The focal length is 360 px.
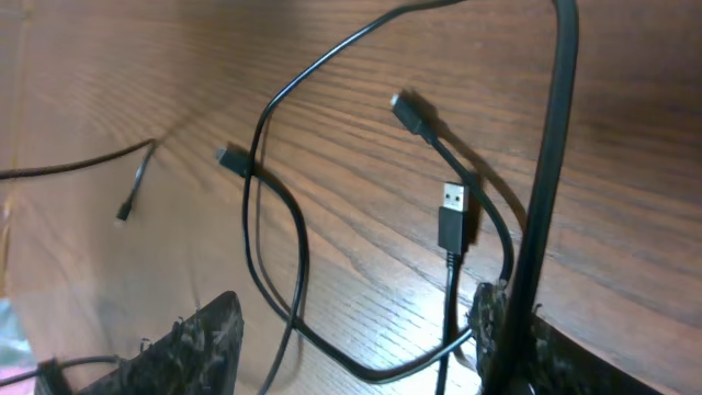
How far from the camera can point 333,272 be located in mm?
225

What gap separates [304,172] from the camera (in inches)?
9.49

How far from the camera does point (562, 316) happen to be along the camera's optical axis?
0.15m

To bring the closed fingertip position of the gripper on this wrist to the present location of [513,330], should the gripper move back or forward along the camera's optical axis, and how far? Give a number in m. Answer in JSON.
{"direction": "back", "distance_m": 0.023}

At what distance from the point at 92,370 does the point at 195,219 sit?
1.079ft

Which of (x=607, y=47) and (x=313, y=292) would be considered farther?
(x=313, y=292)

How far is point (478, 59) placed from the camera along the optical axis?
0.17 metres

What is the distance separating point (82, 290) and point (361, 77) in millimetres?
514

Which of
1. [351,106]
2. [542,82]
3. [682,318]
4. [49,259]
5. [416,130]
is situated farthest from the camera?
[49,259]

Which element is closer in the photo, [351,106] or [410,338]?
[410,338]

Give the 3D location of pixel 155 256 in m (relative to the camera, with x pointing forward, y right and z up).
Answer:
(0.368, -0.200, -0.063)

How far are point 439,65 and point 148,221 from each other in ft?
1.10

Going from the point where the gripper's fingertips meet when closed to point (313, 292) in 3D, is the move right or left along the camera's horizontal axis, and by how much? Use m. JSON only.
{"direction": "left", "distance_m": 0.023}

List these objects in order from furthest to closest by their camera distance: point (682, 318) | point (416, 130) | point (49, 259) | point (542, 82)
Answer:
point (49, 259), point (416, 130), point (542, 82), point (682, 318)

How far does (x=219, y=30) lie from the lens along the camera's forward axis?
11.86 inches

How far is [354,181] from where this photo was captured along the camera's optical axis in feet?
0.71

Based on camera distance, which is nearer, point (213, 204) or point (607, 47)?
point (607, 47)

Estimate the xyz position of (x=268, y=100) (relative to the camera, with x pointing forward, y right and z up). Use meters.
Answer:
(0.264, -0.059, 0.071)

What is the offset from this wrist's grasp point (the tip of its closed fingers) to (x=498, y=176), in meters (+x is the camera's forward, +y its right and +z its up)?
(0.072, 0.071, 0.044)

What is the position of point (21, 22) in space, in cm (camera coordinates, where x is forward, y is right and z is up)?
(68.1, -62.8, 33.4)

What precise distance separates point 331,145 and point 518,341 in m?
0.17

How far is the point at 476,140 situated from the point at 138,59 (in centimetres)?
39.0

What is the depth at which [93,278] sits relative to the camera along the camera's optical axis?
469mm

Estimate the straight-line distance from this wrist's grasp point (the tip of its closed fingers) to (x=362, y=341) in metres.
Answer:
0.13

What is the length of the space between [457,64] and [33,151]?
31.02 inches

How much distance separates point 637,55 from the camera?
13.6 cm

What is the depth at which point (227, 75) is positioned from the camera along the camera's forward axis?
0.29m
